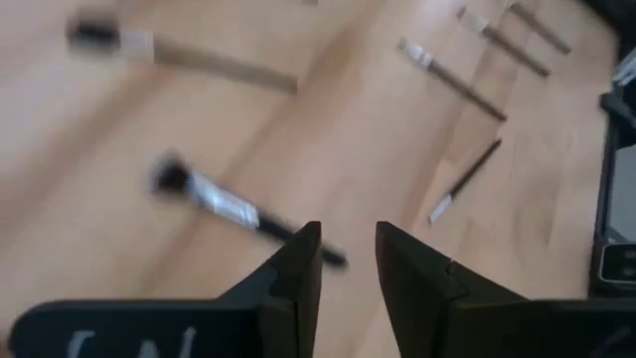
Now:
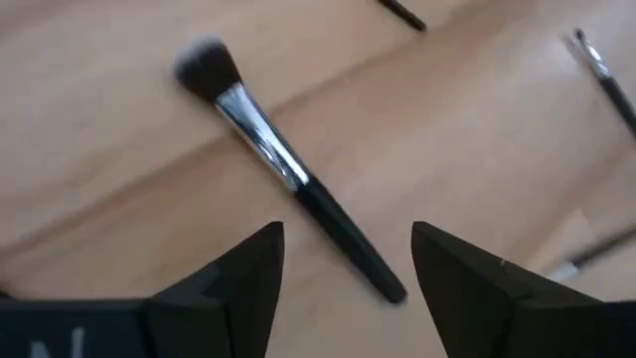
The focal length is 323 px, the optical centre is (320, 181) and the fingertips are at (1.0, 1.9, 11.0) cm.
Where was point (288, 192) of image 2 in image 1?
[251, 230]
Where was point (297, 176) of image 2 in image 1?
[253, 218]
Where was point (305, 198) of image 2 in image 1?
[266, 227]
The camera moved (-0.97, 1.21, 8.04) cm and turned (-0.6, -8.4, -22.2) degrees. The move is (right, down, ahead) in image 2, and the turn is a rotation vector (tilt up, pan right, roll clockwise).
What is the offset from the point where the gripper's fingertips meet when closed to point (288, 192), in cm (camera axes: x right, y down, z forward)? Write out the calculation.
In image 1: (251, 230)
Lens distortion: small
Without the rotation = (251, 230) rotated by (0.6, 8.4, 22.2) degrees = (286, 205)
Shift in y = 205 - 192 = 13 px
Pixels from centre = 205 - 181 = 24 px
Depth = (focal length * move down - pixels from centre * move ahead) / shift = (323 * 1.21 - 24 * 8.04) / 13 = (390.83 - 192.96) / 13 = 197.87 / 13 = 15.2 cm
Right of the camera = (x - centre x) * depth / focal length = (288 - 320) * 15.2 / 323 = -1.5 cm
Down from the camera = (y - centre y) * depth / focal length = (192 - 181) * 15.2 / 323 = 0.5 cm
From the fingertips = (right, down, depth) - fingertips = (-1.5, 0.5, 15.2) - (1.0, 1.9, 11.0) = (-2.5, -1.4, 4.2) cm
If I closed now, would that point be between the fingertips? no
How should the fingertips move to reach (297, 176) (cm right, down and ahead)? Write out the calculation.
In image 1: (253, 218)
Lens distortion: small
Without the rotation = (253, 218) rotated by (0.6, 8.4, 22.2) degrees = (292, 195)
Shift in y = 195 - 176 = 19 px
Pixels from centre = 195 - 181 = 14 px
Depth = (focal length * move down - pixels from centre * move ahead) / shift = (323 * 1.21 - 14 * 8.04) / 19 = (390.83 - 112.56) / 19 = 278.27 / 19 = 14.6 cm
Right of the camera = (x - centre x) * depth / focal length = (297 - 320) * 14.6 / 323 = -1.0 cm
Down from the camera = (y - centre y) * depth / focal length = (176 - 181) * 14.6 / 323 = -0.2 cm
From the fingertips = (right, down, depth) - fingertips = (-1.0, -0.2, 14.6) - (1.0, 1.9, 11.0) = (-2.0, -2.1, 3.6) cm
If I closed now, would that point be between the fingertips? no
